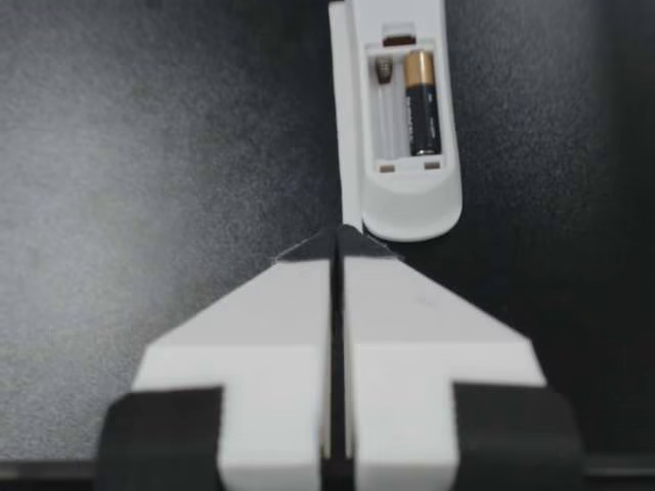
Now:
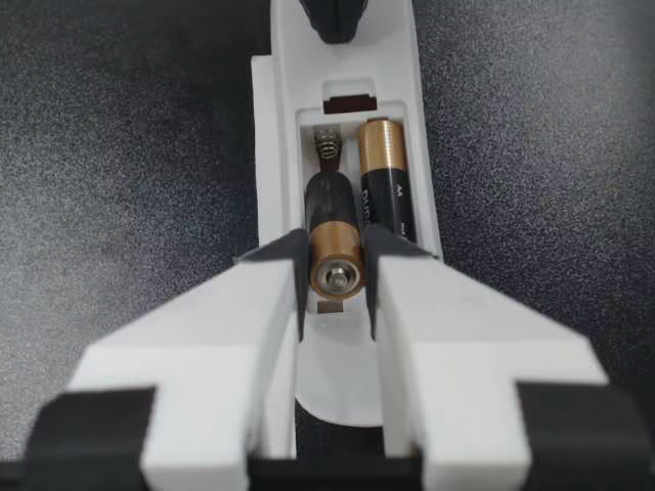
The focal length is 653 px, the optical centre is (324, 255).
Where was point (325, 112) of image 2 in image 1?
[383, 45]
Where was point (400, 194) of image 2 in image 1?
[431, 101]
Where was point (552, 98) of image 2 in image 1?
[533, 31]
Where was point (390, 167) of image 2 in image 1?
[424, 83]
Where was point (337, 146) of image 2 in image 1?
[389, 68]
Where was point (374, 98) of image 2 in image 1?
[414, 37]
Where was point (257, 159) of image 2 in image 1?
[335, 75]
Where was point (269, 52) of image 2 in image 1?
[343, 1]
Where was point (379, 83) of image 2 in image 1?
[418, 25]
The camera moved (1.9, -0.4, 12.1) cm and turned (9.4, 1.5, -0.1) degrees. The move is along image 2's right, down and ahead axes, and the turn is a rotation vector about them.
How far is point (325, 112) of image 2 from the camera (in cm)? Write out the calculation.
Match in image 1: (383, 45)
Lens distortion: small
Corrected for the turn = (383, 45) rotated by (-9.4, -1.5, 0.1) degrees = (364, 159)
Parallax in y = 159 - 112 = 47 px
Pixels from centre = 159 - 255 = -96 px
Depth = (focal length * move down - pixels from centre * move ahead) / parallax = (653 * (-0.4) - (-96) * 12.1) / 47 = (-261.2 - (-1161.6)) / 47 = 900.4 / 47 = 19.2 cm
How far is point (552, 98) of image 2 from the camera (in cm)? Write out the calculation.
Match in image 1: (533, 31)
Lens distortion: small
Corrected for the turn = (533, 31) rotated by (-9.4, -1.5, 0.1) degrees = (507, 147)
Parallax in y = 147 - 98 = 49 px
Pixels from centre = 147 - 255 = -108 px
Depth = (focal length * move down - pixels from centre * move ahead) / parallax = (653 * (-0.4) - (-108) * 12.1) / 49 = (-261.2 - (-1306.8)) / 49 = 1045.6 / 49 = 21.3 cm
